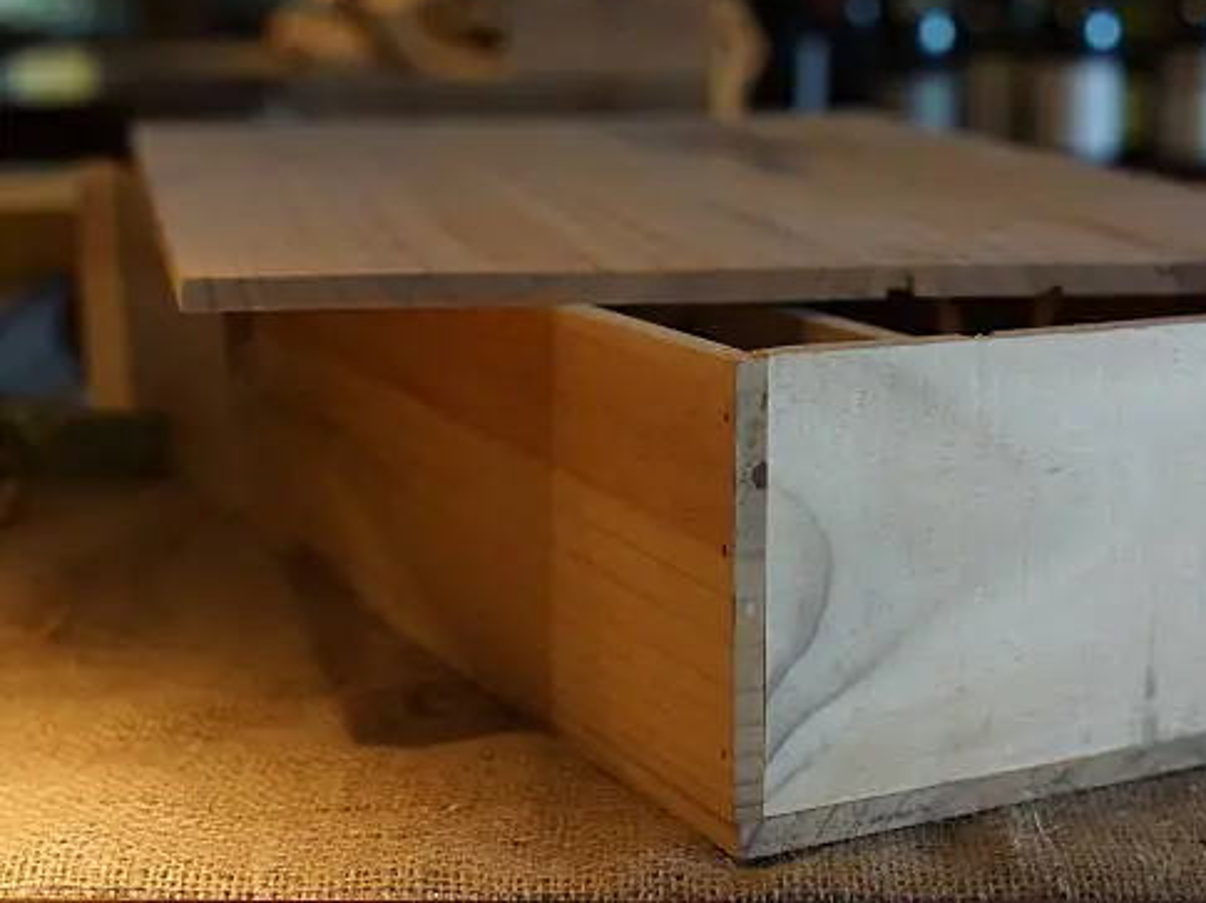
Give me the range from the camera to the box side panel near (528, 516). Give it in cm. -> 109.7
